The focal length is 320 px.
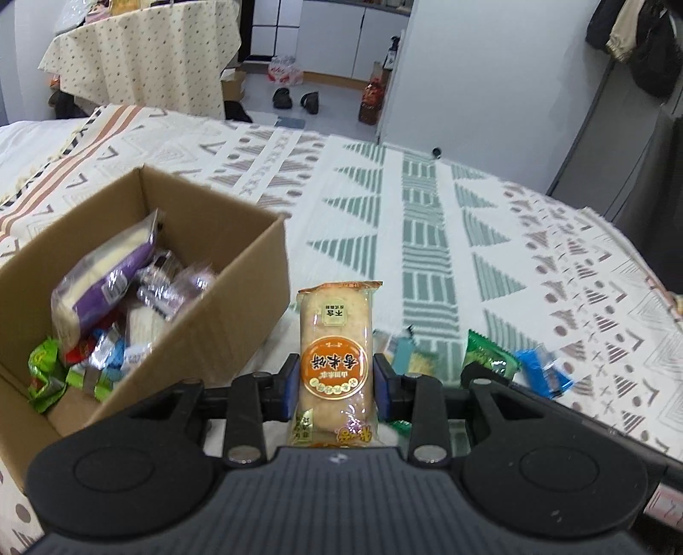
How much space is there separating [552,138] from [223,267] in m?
1.551

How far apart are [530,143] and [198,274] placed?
152.5cm

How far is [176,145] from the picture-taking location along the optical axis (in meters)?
0.418

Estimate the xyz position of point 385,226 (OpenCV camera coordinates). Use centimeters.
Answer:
(5.3, -6.5, 34.6)

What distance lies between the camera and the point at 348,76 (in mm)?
2072

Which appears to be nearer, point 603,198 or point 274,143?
point 274,143

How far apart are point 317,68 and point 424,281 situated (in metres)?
2.459

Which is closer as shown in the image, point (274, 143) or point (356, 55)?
point (274, 143)

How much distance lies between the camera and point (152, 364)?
10.8 cm

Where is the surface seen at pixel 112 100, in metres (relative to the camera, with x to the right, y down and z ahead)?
(-0.519, -0.425, 0.500)

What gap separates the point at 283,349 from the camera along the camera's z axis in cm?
22.6

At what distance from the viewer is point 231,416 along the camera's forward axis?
0.243 feet

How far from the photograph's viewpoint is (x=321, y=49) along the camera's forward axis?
1932mm

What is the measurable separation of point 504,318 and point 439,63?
1.236 metres

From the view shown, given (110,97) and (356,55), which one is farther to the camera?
(356,55)

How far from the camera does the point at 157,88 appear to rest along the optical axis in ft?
1.815

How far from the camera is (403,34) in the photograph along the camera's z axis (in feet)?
3.578

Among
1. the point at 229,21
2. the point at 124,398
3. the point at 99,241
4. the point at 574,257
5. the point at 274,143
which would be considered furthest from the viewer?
the point at 229,21

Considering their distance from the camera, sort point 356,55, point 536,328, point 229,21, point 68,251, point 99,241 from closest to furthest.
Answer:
point 68,251 < point 99,241 < point 536,328 < point 229,21 < point 356,55

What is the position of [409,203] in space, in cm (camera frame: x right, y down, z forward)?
(9.1, -10.4, 38.5)

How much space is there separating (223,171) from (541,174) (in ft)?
4.937

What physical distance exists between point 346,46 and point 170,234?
2.418m

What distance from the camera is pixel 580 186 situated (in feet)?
3.436
